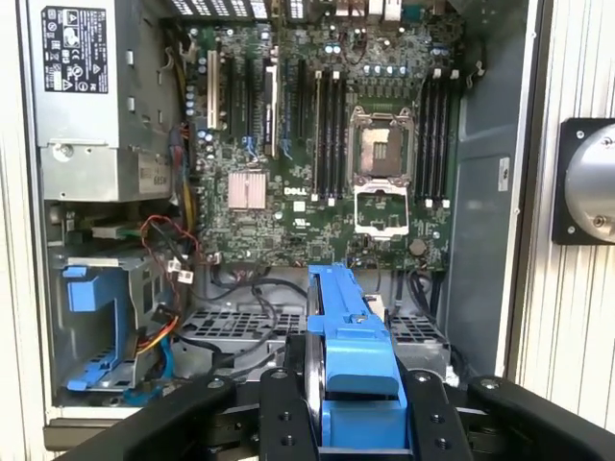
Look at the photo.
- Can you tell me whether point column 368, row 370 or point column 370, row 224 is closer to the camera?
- point column 368, row 370
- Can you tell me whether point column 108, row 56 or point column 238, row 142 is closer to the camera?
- point column 108, row 56
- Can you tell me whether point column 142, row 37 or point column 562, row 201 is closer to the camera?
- point column 142, row 37
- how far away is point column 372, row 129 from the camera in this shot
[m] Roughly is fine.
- 0.45 meters
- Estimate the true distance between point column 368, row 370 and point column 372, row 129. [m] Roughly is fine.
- 0.39 meters
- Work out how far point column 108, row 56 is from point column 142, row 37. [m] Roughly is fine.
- 0.06 meters
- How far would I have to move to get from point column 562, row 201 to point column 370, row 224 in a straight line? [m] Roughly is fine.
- 0.25 meters
